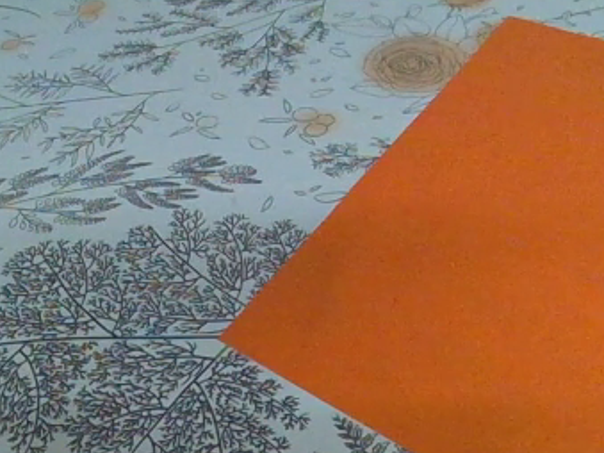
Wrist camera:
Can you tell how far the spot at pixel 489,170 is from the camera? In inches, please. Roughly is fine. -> 9 in
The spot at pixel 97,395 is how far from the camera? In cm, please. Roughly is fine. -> 18 cm
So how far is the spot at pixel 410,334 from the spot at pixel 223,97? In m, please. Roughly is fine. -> 0.13 m
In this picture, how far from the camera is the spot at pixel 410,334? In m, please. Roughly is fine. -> 0.20 m
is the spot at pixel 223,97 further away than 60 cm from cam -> no
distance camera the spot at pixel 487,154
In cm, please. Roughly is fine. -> 25 cm
